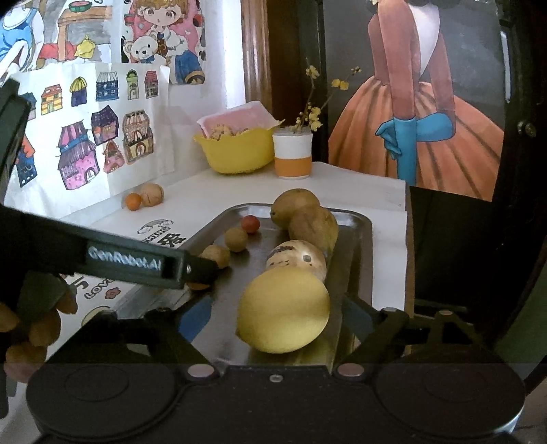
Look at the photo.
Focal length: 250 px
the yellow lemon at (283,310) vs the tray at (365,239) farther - the tray
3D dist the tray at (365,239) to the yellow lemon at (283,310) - 17cm
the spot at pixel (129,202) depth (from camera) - 42cm
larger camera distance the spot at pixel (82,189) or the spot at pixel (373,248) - the spot at pixel (82,189)
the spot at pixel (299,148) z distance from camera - 49cm
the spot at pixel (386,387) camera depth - 5cm
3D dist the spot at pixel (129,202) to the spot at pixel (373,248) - 42cm
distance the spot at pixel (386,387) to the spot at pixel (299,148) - 49cm
